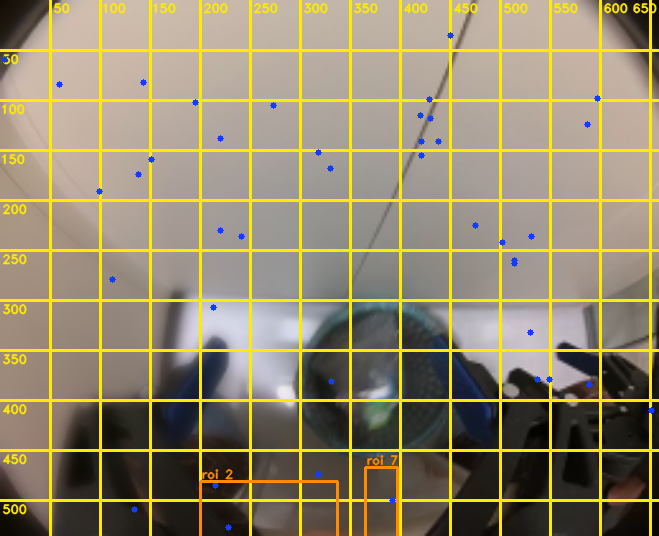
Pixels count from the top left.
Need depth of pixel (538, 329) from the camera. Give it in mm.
714
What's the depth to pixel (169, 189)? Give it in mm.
227
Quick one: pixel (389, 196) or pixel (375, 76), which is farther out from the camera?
pixel (389, 196)
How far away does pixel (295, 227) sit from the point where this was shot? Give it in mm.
297
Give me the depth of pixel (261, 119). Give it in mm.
158
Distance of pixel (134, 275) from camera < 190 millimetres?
no
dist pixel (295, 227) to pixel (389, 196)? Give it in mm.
119
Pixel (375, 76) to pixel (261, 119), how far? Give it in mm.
87
